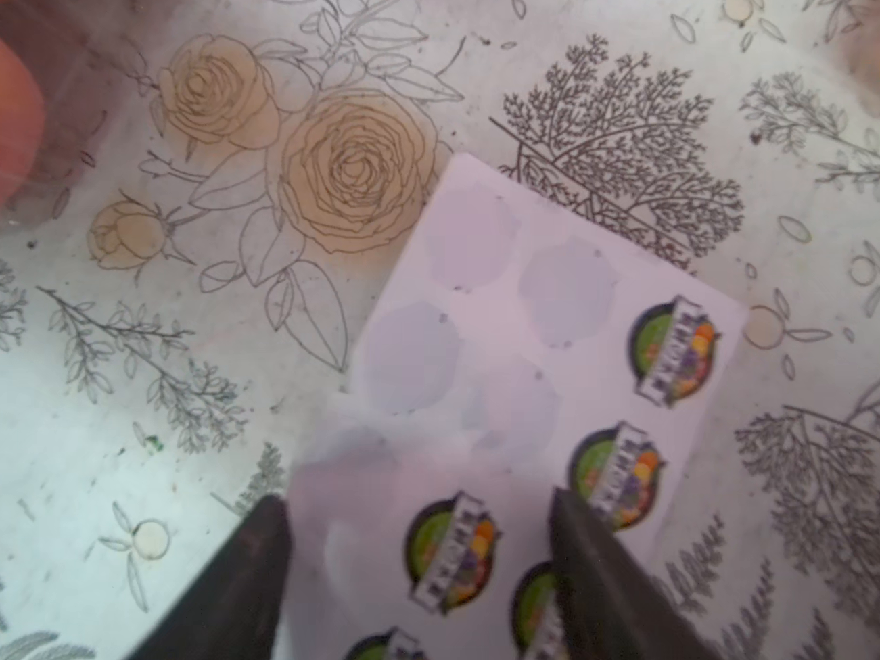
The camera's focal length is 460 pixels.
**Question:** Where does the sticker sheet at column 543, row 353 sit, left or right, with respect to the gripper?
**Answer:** right

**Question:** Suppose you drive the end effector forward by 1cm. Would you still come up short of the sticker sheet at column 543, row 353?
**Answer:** yes

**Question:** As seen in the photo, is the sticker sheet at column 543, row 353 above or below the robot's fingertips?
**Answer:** above

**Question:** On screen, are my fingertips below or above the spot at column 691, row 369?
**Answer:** below

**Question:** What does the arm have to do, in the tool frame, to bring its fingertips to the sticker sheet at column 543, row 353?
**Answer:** 2.8cm to the right, 2.5cm up, 2.2cm forward

